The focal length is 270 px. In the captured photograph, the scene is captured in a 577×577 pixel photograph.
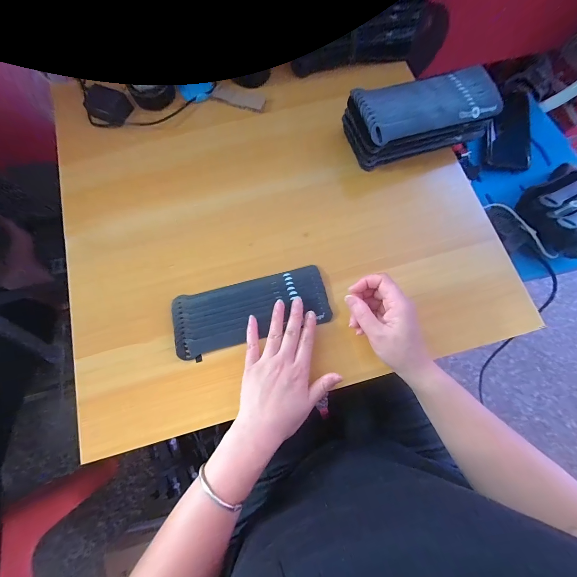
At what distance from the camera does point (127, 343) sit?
35.5cm

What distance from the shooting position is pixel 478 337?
403mm

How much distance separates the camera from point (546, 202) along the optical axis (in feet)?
1.46

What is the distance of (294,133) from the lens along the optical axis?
18.72 inches

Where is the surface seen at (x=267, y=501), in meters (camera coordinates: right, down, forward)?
(-0.023, 0.237, 0.298)

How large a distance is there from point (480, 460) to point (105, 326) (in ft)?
1.52

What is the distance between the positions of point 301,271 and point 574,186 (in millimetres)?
501

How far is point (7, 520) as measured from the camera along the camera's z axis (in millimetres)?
474

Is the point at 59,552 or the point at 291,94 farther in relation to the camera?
the point at 59,552

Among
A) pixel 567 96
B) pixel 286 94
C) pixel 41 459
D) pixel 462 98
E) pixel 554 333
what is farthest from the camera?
pixel 554 333

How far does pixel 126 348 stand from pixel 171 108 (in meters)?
0.42

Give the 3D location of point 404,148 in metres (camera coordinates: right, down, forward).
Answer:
(0.172, -0.207, 0.398)

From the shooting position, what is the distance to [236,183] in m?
0.47

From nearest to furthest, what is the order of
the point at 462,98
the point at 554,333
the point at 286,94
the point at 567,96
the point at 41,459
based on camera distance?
1. the point at 462,98
2. the point at 286,94
3. the point at 41,459
4. the point at 567,96
5. the point at 554,333

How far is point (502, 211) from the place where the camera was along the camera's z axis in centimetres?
48.2

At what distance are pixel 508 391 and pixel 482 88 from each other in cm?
84.8

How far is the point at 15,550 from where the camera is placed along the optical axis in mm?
475

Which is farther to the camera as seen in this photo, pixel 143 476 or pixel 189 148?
pixel 143 476

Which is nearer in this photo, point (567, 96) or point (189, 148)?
point (189, 148)

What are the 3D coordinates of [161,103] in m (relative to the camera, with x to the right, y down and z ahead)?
(-0.227, -0.333, 0.482)

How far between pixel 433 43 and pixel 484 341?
2.461 ft

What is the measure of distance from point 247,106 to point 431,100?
0.976 feet

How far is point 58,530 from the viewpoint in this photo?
0.71 meters
